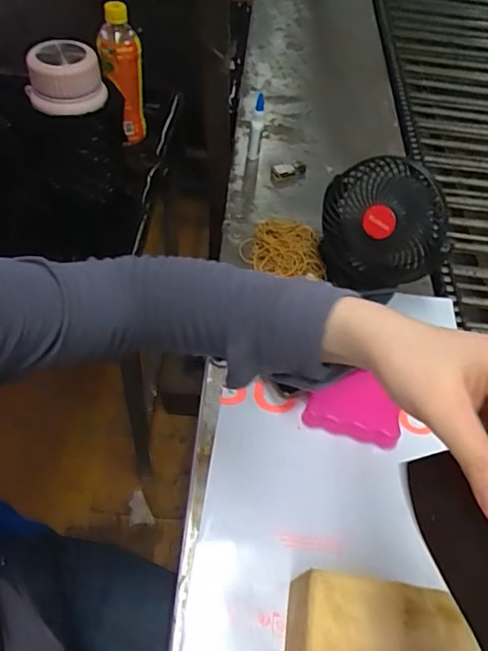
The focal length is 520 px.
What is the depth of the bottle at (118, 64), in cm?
81.3
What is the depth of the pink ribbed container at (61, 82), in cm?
65.9
